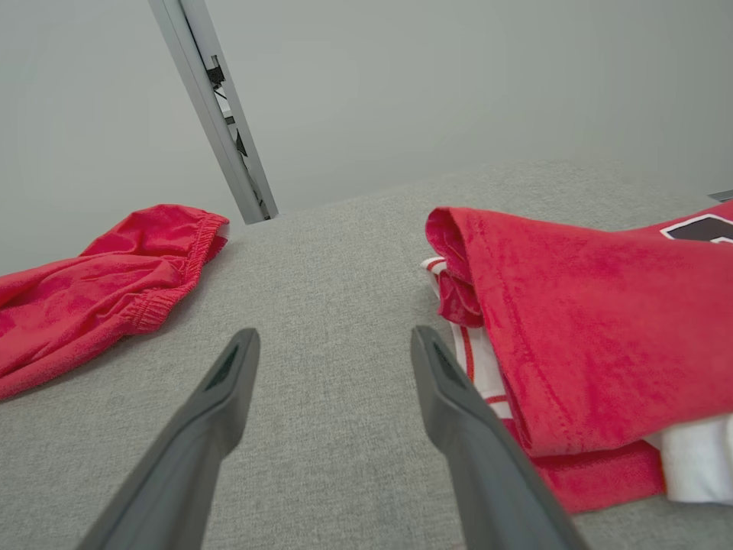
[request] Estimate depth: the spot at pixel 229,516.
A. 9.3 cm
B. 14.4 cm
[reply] B. 14.4 cm
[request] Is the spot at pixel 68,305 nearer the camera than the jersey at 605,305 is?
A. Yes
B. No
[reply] B. No
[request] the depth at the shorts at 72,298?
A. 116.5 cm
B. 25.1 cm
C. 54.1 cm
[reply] B. 25.1 cm
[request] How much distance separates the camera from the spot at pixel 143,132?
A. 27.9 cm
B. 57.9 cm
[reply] B. 57.9 cm
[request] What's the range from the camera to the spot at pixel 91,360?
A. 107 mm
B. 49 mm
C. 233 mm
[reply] C. 233 mm
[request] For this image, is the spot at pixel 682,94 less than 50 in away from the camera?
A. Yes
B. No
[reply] A. Yes
